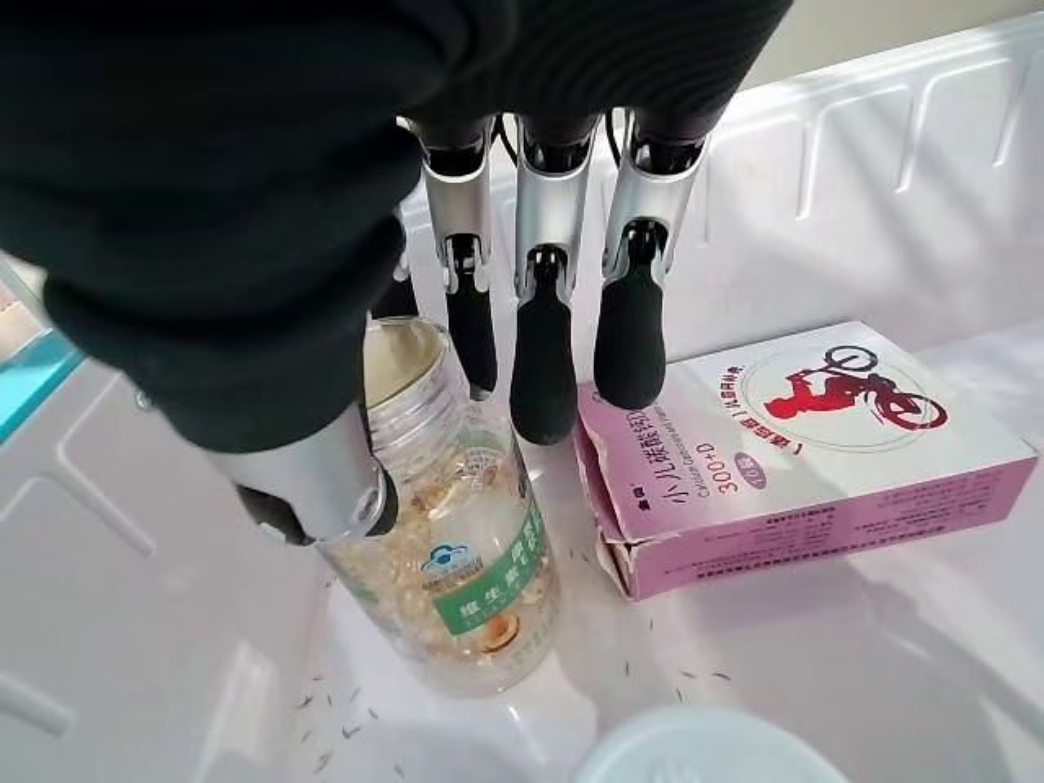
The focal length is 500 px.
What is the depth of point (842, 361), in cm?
16.8
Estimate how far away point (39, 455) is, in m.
0.10
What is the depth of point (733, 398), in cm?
16.7
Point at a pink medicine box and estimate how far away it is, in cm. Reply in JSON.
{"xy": [785, 439], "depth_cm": 14.9}
